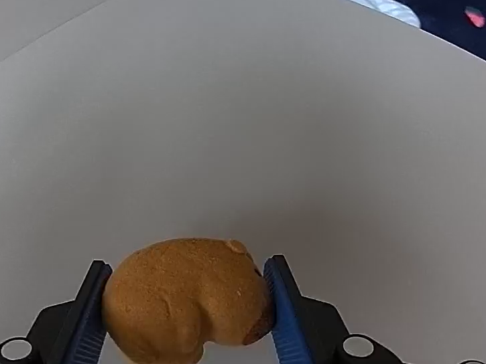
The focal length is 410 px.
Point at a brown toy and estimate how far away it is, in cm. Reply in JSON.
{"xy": [177, 296], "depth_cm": 9.9}
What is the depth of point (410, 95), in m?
0.228
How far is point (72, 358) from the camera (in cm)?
7.7
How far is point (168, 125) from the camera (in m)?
0.246
